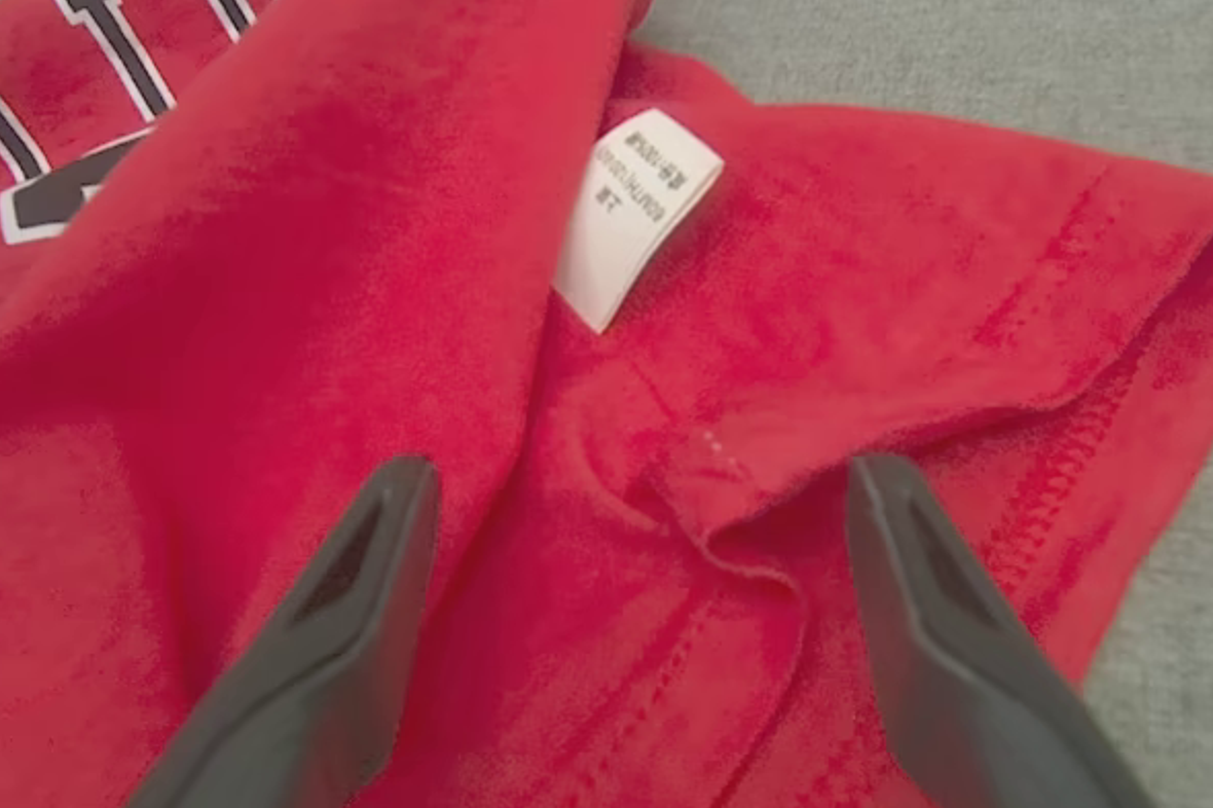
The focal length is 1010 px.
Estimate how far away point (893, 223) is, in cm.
13.3
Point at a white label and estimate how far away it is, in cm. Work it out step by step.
Position in the image: (642, 210)
Opposite edges: (559, 293), (683, 126)
Span in pixels = √((683 - 559)² + (293 - 126)²) = 208 px
True span ≈ 3.0 cm
Depth = focal length · true span / span in pixels = 1010 · 3.0 / 208 = 14.6 cm
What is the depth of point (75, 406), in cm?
12.3
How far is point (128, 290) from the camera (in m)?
0.126
